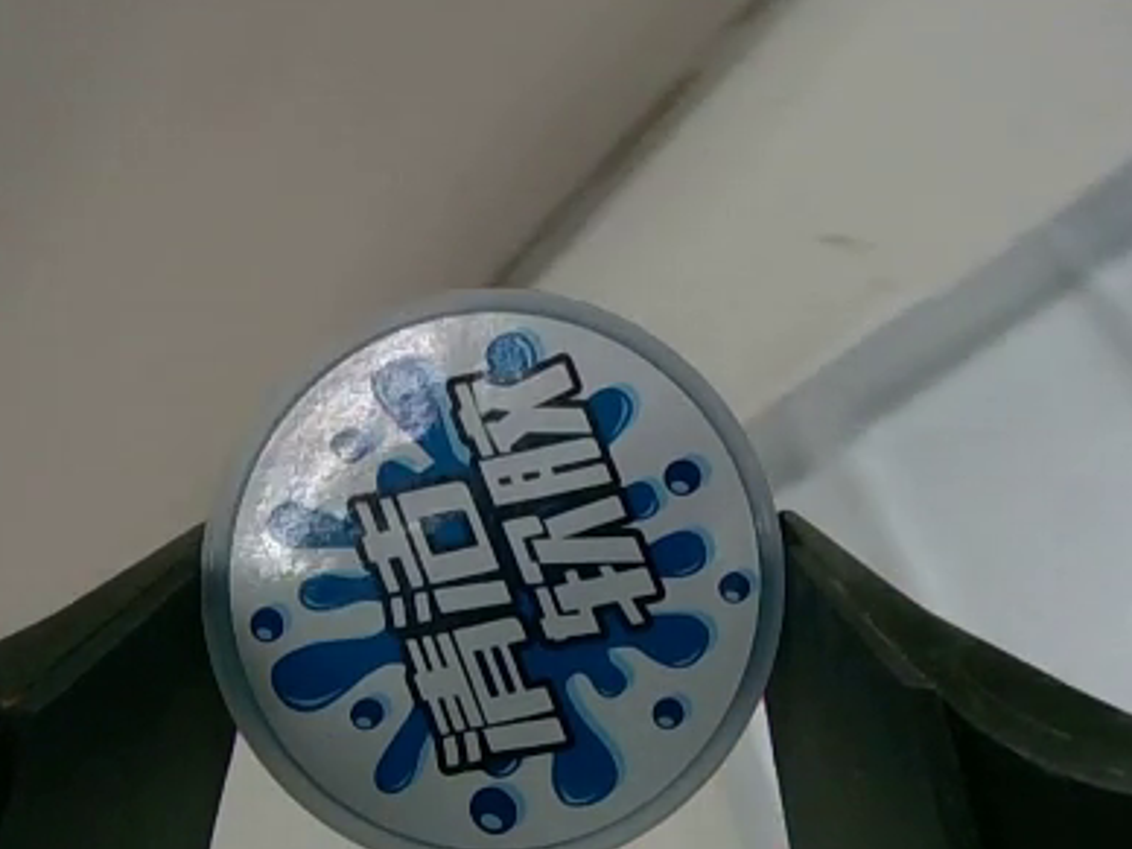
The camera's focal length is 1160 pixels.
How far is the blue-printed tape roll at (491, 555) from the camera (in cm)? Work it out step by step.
Real size ~ 6.1 cm
Opposite edges: (294, 793), (705, 383)
Apparent size = sqrt((705 - 294)**2 + (793 - 383)**2) = 581 px
Distance from the camera = focal length * real size / apparent size = 1160 * 6.1 / 581 = 12.2 cm
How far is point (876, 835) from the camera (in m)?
0.093
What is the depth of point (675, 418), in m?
0.123
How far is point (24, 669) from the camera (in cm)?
9.3
